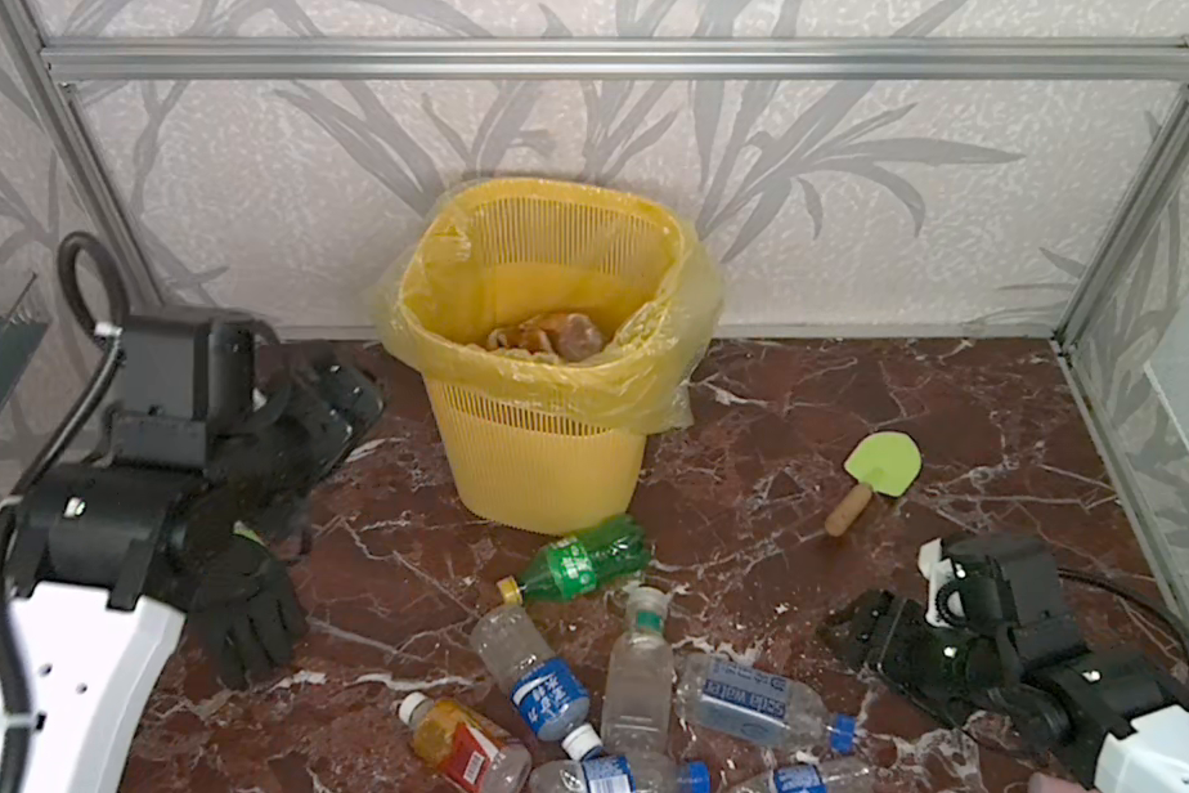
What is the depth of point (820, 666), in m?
0.94
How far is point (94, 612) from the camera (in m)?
0.42
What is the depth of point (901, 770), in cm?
88.1
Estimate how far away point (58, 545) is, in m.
0.44
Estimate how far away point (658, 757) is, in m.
0.85
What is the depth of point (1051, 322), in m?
1.28
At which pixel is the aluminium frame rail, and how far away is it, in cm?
(67, 61), 96.1 cm
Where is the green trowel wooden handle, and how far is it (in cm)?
(889, 462), 110.7 cm
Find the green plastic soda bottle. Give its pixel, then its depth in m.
(618, 549), 0.976 m
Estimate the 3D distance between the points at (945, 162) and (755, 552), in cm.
50.4
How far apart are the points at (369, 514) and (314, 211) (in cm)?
37.2
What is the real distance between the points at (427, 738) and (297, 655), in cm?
18.8
